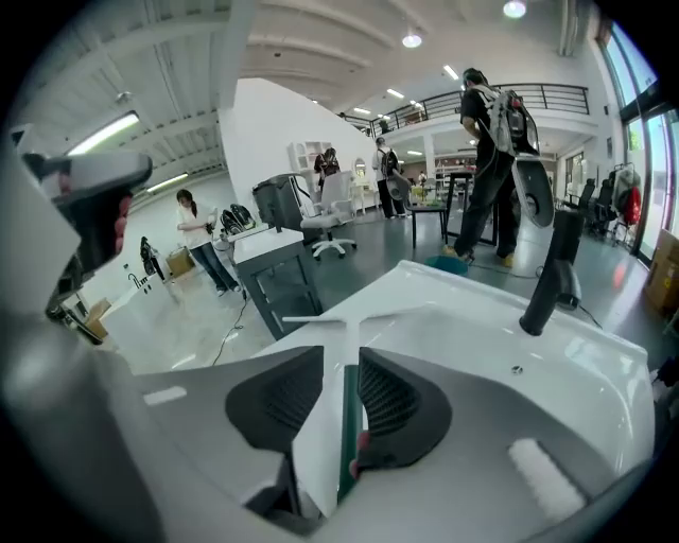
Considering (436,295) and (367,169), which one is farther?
(367,169)

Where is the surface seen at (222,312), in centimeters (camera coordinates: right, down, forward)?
(-147.9, 55.5, 165.7)

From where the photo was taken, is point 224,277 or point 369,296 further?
point 224,277

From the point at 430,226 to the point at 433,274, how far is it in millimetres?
2283

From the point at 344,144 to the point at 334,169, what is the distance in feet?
5.145

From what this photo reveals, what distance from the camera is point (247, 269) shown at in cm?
76.4

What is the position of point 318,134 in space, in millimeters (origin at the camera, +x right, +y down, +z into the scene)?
(-531, -3010, 2966)

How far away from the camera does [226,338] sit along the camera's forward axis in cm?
127.3

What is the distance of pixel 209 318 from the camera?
1573 millimetres

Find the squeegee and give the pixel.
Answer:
(347, 408)

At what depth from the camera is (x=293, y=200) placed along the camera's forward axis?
2.008 m

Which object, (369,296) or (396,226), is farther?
(396,226)

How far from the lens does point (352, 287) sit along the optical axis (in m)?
1.188

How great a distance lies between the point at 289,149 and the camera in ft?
8.826

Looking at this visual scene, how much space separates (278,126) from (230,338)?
3649 mm

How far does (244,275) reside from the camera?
0.759m

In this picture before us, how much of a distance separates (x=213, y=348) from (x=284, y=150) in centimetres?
343.2

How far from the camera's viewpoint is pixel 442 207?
1291 millimetres
